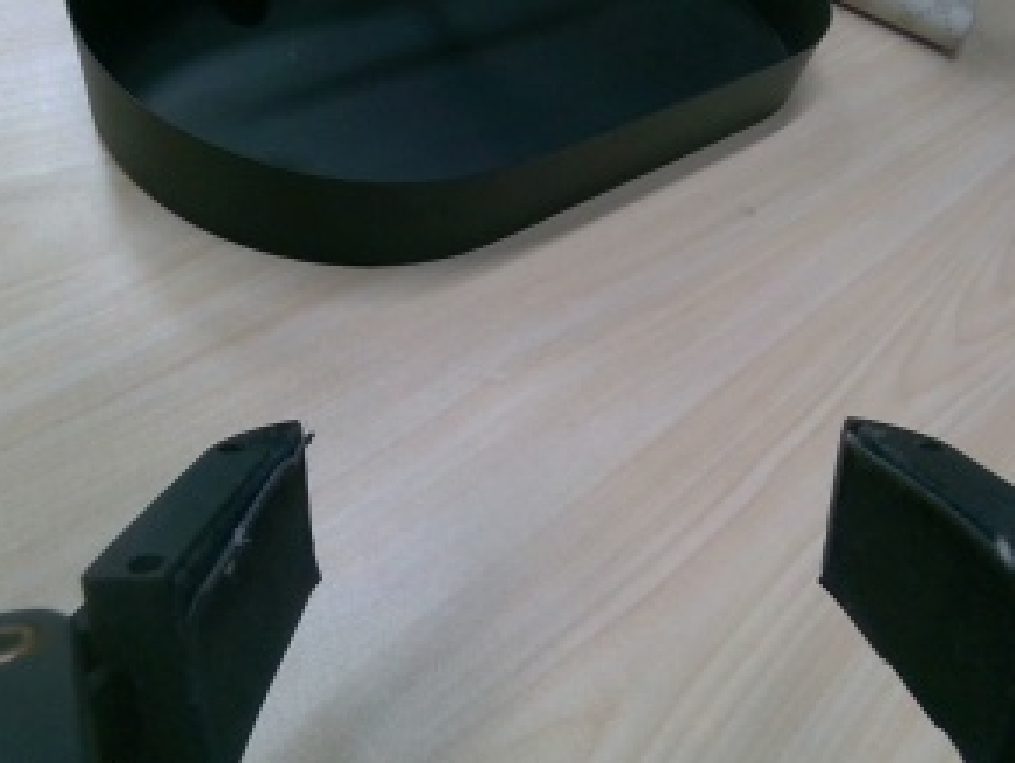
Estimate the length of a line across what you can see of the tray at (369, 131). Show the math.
Real size: about 20.5 cm
Opposite edges: (103, 133), (726, 133)
Apparent size = 726 - 103 = 623 px
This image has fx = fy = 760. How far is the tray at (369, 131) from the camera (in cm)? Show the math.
Distance = focal length * real size / apparent size = 760 * 20.5 / 623 = 25.0 cm
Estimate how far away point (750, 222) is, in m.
0.261
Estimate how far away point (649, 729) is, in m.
0.156
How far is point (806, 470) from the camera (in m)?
0.204
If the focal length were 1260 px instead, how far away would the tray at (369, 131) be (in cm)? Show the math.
Distance = focal length * real size / apparent size = 1260 * 20.5 / 623 = 41.5 cm
